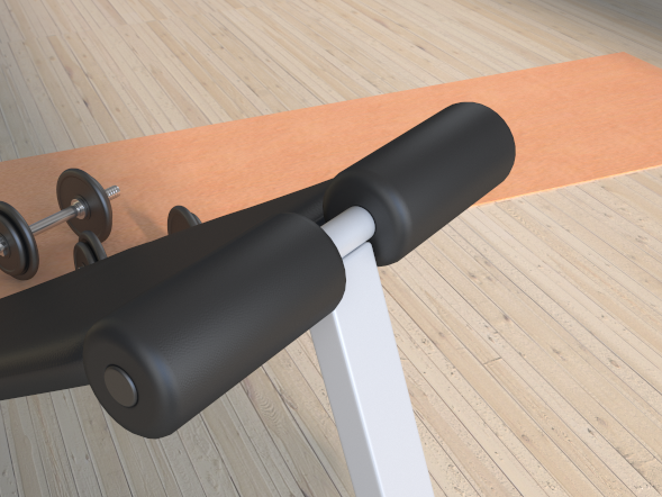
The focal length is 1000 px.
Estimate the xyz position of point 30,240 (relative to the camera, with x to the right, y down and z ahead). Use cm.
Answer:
(-59, -2, 194)

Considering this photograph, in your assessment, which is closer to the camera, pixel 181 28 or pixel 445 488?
pixel 445 488

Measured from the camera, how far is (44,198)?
2.36 metres

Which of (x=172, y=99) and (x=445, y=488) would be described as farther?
(x=172, y=99)

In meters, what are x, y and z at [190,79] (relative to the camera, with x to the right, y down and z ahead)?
(-0.44, -0.53, 3.07)

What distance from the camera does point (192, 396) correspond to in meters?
0.59

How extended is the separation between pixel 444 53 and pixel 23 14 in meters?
1.65

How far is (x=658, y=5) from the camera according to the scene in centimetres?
364

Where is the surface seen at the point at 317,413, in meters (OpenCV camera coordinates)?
(-0.02, 0.27, 1.68)

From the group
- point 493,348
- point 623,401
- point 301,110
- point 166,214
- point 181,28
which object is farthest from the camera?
point 181,28

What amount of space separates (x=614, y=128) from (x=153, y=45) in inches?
61.4

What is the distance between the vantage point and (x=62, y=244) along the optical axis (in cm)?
217

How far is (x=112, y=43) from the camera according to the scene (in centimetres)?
340

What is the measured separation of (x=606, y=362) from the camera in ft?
5.90

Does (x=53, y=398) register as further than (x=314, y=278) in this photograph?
Yes

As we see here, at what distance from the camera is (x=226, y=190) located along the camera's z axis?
2.39 m

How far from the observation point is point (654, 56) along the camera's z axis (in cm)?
317

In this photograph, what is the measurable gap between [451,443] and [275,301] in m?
1.04

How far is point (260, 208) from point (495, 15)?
9.26 feet

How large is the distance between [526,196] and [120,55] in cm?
157

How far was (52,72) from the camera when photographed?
10.3ft

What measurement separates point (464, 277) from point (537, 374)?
13.2 inches

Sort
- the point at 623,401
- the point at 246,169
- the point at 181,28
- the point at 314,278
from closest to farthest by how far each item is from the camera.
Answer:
the point at 314,278, the point at 623,401, the point at 246,169, the point at 181,28
